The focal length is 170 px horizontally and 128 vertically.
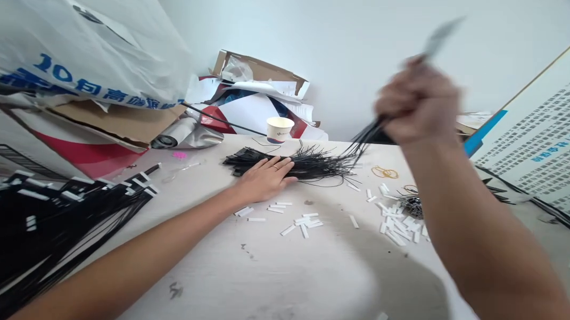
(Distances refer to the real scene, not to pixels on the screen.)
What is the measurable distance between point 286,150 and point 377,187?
24.4 centimetres

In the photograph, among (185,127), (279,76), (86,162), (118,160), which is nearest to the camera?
(86,162)

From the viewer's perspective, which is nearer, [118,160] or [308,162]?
[118,160]

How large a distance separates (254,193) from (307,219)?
110mm

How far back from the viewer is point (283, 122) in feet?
1.515

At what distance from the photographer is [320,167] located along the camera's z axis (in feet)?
1.393

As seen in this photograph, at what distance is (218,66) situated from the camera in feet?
2.484

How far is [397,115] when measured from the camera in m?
0.232

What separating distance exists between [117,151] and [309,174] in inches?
15.33

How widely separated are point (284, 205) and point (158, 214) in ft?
0.703

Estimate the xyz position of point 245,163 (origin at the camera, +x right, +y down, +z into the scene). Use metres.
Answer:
(-0.091, 0.010, 0.381)

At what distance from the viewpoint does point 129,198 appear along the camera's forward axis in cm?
26.1

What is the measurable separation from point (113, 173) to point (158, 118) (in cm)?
16.7

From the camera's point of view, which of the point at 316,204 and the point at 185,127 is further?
the point at 185,127

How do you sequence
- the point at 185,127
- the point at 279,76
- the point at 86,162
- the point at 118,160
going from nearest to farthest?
the point at 86,162 → the point at 118,160 → the point at 185,127 → the point at 279,76

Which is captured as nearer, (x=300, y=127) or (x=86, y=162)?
(x=86, y=162)

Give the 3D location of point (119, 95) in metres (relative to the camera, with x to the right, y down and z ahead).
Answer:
(-0.212, -0.110, 0.202)

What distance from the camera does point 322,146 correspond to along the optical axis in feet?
1.685

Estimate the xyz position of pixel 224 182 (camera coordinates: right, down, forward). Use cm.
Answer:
(-12.6, 6.0, 33.7)

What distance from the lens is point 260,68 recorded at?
0.876 meters

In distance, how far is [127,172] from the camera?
316 millimetres

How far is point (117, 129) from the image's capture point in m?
0.246

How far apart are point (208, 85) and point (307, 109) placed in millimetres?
494
